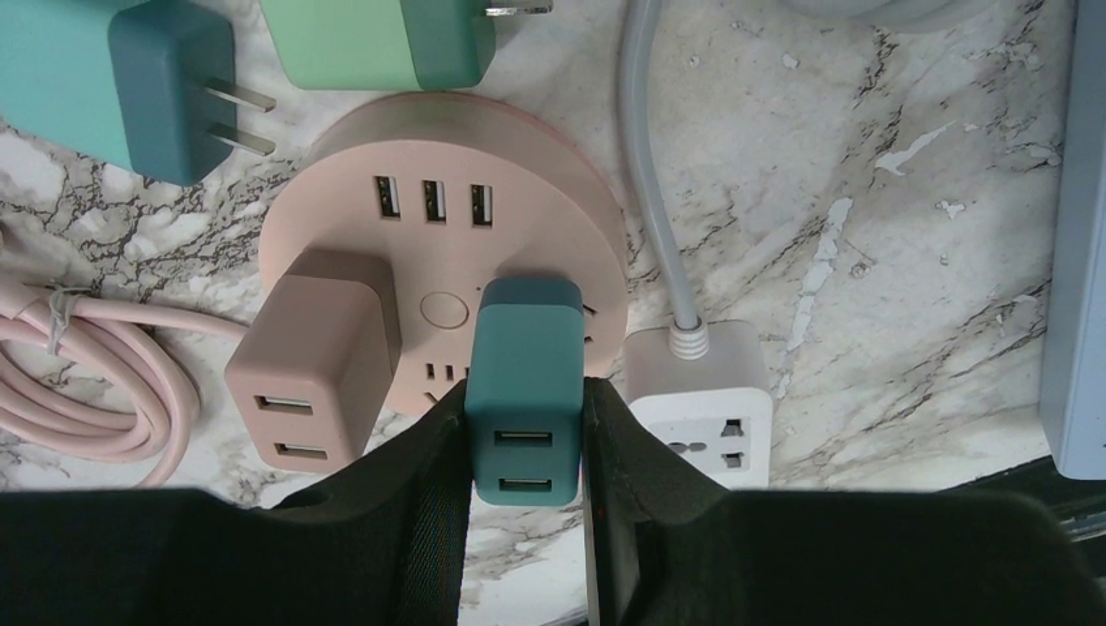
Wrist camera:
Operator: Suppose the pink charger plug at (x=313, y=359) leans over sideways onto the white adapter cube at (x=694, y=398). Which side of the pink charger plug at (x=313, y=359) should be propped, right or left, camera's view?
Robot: right
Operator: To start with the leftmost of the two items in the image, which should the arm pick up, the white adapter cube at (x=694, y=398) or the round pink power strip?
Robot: the round pink power strip
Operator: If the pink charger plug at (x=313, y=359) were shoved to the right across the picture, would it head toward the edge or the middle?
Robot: the middle
